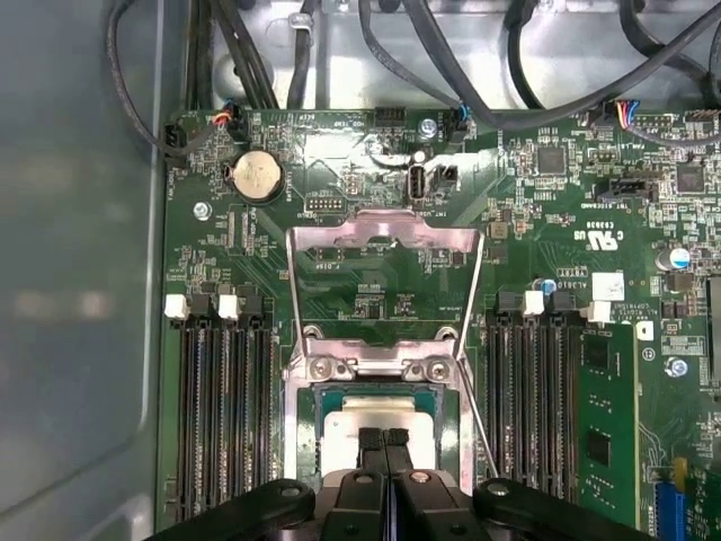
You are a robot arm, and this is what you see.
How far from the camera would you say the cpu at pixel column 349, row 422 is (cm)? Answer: 16.9
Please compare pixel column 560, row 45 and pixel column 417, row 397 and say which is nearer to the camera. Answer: pixel column 417, row 397
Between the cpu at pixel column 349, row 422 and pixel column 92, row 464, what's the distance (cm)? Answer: 8.7
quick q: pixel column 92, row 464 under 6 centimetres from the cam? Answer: No.
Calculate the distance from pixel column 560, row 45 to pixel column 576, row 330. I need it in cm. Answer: 13.1
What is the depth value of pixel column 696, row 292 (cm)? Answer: 18.1
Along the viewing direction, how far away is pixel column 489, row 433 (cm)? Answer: 17.8
